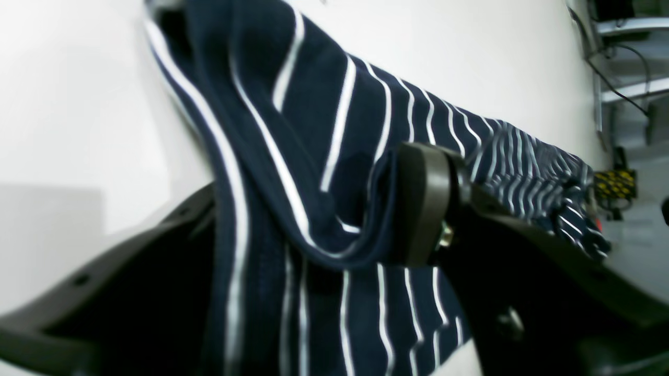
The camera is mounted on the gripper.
i need the depth for the spot at pixel (87,137)
Measure in cm.
8.4
From the camera, how far is the spot at pixel (96,146)? Measure in cm.
8.5
Estimate depth: the spot at pixel (81,152). Measure in cm.
8.3
what depth is the spot at pixel (74,127) at
Measure in cm.
8.2
How much distance separates the camera from the spot at pixel (75,98)? Measure in cm.
8.2
Give an estimate of the distance between the spot at pixel (95,149) and the spot at pixel (87,137). Measure in cm.
0.4
Give me the range from the camera to the spot at pixel (79,139). Measure in cm.
8.3
Compute the depth of the spot at pixel (95,149) in camera coordinates. Measure in cm.
8.5
